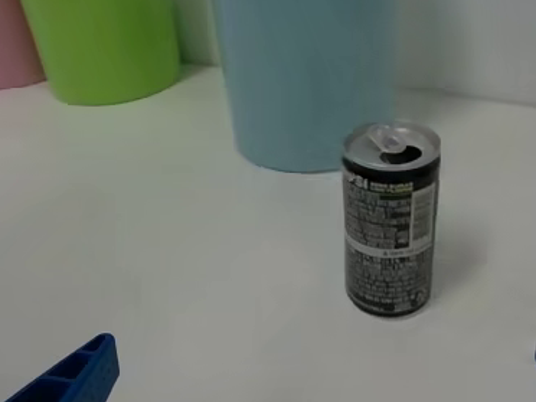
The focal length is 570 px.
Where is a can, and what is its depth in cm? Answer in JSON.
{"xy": [392, 219], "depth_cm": 28.7}
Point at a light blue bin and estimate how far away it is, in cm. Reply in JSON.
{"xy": [300, 9], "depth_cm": 40.1}
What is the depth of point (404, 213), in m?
0.286
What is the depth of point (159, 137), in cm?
54.3
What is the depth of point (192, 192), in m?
0.457
